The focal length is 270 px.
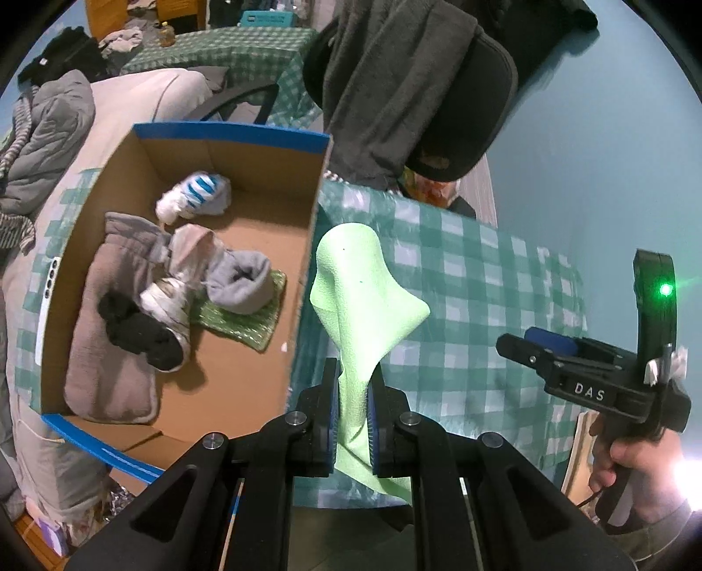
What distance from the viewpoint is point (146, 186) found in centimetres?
23.8

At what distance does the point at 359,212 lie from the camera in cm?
32.2

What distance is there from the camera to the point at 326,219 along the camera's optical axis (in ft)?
1.017

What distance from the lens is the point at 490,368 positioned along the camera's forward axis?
1.025 feet

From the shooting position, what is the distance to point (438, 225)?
34.5 centimetres

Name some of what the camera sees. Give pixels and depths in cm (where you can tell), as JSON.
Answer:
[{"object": "blue-striped sock", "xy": [198, 193], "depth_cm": 23.5}, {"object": "green mat", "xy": [246, 321], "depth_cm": 25.0}, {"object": "blue-edged cardboard box", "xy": [309, 211]}, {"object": "light green cloth", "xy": [364, 286], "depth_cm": 11.4}, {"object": "grey pillow", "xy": [87, 366]}, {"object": "grey sock", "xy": [241, 281], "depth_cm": 22.6}]

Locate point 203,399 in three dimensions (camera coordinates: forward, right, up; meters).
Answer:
(0.232, -0.149, -0.105)

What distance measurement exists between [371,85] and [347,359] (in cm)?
57.1

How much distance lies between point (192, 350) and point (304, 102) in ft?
4.710

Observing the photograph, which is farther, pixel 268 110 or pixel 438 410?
pixel 268 110

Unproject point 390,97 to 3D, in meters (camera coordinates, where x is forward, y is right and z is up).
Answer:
(0.442, 0.085, 0.411)

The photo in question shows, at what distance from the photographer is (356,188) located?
32.9cm

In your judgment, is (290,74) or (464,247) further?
(290,74)

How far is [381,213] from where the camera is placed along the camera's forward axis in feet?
1.078

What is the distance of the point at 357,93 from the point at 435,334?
1.678ft

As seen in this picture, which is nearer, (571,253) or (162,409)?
(162,409)

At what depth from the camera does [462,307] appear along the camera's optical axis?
0.324m

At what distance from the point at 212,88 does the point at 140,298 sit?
132.5cm
